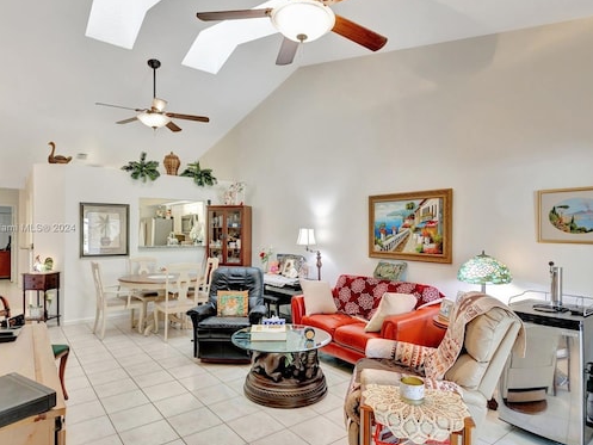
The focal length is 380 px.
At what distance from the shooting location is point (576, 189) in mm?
2981

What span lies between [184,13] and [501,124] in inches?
143

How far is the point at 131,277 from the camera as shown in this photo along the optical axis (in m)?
5.33

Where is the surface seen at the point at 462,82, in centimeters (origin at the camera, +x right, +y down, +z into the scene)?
(167, -140, 378)

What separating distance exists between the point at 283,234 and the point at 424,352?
3.58 metres

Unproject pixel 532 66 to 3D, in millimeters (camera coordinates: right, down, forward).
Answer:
(2058, -1359, 3261)

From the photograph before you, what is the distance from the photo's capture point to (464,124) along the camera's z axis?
3.77 metres

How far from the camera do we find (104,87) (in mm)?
5323

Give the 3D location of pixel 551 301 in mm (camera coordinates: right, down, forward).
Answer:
(1955, 603, 2835)

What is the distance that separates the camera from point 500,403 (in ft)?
9.12

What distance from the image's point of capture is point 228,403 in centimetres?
307

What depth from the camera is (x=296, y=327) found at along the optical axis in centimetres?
370

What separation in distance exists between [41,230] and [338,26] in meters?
5.21

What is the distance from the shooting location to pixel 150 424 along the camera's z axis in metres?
2.77

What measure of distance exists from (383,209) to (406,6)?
2.10 m

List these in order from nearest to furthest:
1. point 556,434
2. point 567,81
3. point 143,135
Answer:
point 556,434 → point 567,81 → point 143,135

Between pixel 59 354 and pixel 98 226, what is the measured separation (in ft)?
11.9

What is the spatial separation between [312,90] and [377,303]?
10.6ft

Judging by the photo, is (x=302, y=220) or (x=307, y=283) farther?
(x=302, y=220)

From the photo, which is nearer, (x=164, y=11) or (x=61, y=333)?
(x=164, y=11)

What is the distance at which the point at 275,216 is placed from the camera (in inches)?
245

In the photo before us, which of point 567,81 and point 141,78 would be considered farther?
point 141,78

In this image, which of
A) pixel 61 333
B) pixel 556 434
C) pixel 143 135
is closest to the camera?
pixel 556 434
